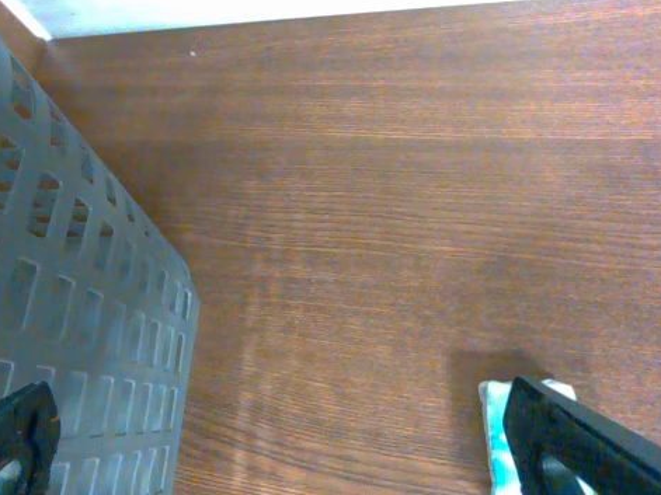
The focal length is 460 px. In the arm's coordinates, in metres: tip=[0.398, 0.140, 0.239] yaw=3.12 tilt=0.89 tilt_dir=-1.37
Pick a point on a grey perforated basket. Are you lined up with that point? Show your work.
Grey perforated basket: pixel (32, 290)
Spot straight below the gripper: (375, 428)
Offset right in the picture ~ -0.105 m
Offset up in the picture ~ 0.043 m
Picture right, in the arm's axes = (cos(yaw), sin(yaw)) = (cos(3.12), sin(3.12)) = (-1.000, 0.022)
Picture up, in the arm's axes = (-sin(yaw), cos(yaw)) = (-0.022, -1.000)
Move = offset right * picture right + offset up * picture up = -0.105 * (-1.000, 0.022) + 0.043 * (-0.022, -1.000) = (0.104, -0.045) m
New position = tip + move = (0.398, 0.140) + (0.104, -0.045) = (0.502, 0.095) m
Distance to move = sqrt(0.104**2 + (-0.045)**2) = 0.113 m
Lined up (within 0.02 m)? 0.113 >= 0.02, so no
